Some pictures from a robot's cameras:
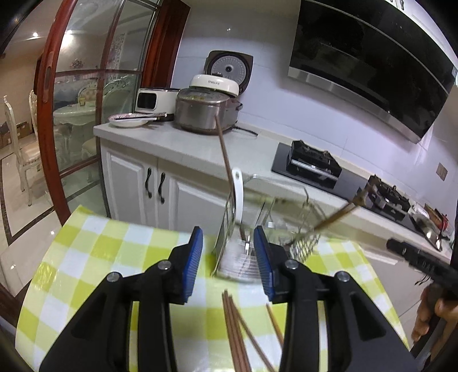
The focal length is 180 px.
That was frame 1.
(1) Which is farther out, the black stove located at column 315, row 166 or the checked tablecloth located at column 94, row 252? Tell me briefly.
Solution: It's the black stove.
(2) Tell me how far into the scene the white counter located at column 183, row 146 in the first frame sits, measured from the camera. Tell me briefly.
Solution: Looks like 54.3 centimeters.
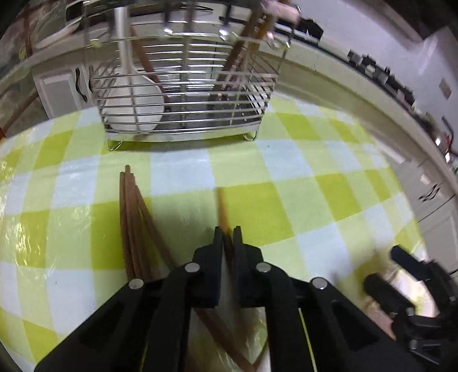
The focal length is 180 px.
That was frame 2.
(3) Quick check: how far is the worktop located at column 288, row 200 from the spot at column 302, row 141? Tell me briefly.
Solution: Roughly 10.0 centimeters.
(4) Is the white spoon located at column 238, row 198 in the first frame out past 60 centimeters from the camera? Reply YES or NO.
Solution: NO
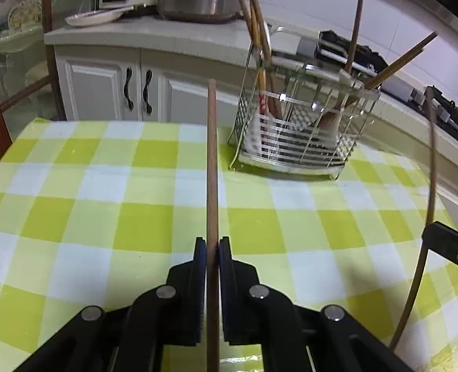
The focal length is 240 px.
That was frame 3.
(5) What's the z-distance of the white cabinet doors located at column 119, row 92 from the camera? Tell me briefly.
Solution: About 61.4 centimeters.
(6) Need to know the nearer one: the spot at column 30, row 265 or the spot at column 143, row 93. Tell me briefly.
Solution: Looks like the spot at column 30, row 265.
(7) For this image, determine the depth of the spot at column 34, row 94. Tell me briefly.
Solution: That's 70.0 centimeters.
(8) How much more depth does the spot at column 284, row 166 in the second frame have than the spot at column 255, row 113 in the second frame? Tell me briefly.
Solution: Looks like 2.5 centimeters.
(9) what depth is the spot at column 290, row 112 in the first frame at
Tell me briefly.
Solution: Approximately 86.7 centimeters.
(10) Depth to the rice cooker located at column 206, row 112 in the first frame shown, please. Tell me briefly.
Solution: 63.2 centimeters, roughly.
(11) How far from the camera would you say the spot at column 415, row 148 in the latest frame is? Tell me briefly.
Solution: Maybe 44.1 centimeters.
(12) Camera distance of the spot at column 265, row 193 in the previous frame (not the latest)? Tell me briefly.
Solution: Maybe 16.5 centimeters.
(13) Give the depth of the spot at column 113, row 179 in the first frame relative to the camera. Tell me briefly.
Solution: That's 70.8 centimeters.
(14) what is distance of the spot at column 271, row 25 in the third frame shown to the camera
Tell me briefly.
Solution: The spot at column 271, row 25 in the third frame shown sits about 79.8 centimeters away.
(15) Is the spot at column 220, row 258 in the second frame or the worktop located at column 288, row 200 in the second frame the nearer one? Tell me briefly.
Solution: Going with the spot at column 220, row 258 in the second frame.
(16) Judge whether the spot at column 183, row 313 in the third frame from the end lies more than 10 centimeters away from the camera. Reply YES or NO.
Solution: YES
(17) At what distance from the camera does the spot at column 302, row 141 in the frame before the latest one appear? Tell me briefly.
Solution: 22.1 centimeters, roughly.
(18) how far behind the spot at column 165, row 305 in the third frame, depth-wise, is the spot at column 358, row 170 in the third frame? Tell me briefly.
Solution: The gap is 29.6 centimeters.
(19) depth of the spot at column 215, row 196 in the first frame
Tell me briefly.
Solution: Its depth is about 55.7 centimeters.
